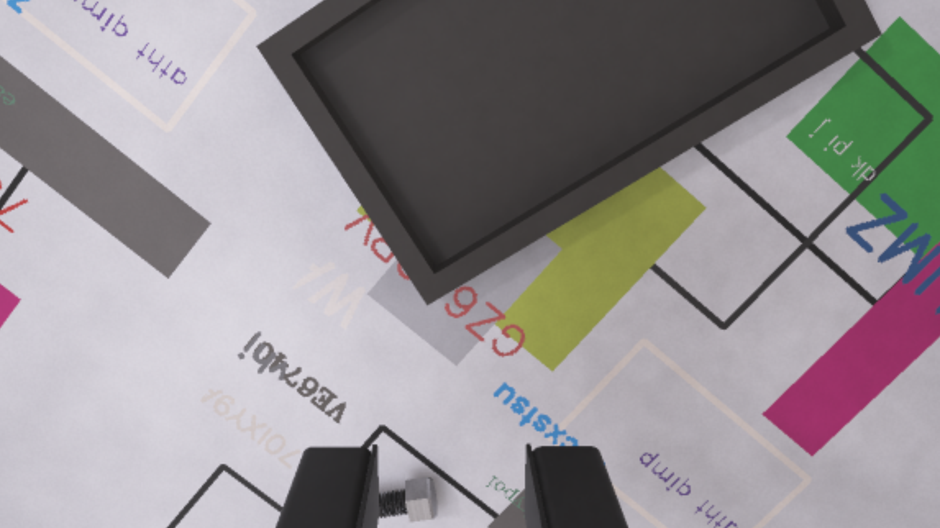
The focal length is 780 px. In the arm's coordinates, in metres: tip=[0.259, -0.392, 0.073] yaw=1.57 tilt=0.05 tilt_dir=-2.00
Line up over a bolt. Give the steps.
Bolt: at (410, 500)
Where the gripper would land: (466, 306)
Offset right in the picture ≈ -0.016 m
Offset up in the picture ≈ -0.058 m
Picture right, in the arm's axes = (cos(yaw), sin(yaw)) = (cos(1.57), sin(1.57)) = (0.001, 1.000)
Picture up, in the arm's axes = (-sin(yaw), cos(yaw)) = (-1.000, 0.001)
Move = offset right × picture right + offset up × picture up = -0.016 × (0.001, 1.000) + (-0.058) × (-1.000, 0.001) = (0.058, -0.016) m
Goal = tip + move = (0.259, -0.392) + (0.058, -0.016) = (0.317, -0.408) m
Length of the move = √(0.058² + (-0.016)²) = 0.060 m
Lined up already (within 0.02 m)? 0.060 ≥ 0.02, so no
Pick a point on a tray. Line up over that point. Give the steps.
Tray: at (563, 46)
Where the gripper would land: (466, 306)
Offset right in the picture ≈ 0.027 m
Offset up in the picture ≈ 0.075 m
Picture right, in the arm's axes = (cos(yaw), sin(yaw)) = (cos(1.57), sin(1.57)) = (0.001, 1.000)
Picture up, in the arm's axes = (-sin(yaw), cos(yaw)) = (-1.000, 0.001)
Move = offset right × picture right + offset up × picture up = 0.027 × (0.001, 1.000) + 0.075 × (-1.000, 0.001) = (-0.075, 0.027) m
Goal = tip + move = (0.259, -0.392) + (-0.075, 0.027) = (0.184, -0.365) m
Length of the move = √((-0.075)² + 0.027²) = 0.080 m
Lined up already (within 0.02 m)? 0.080 ≥ 0.02, so no
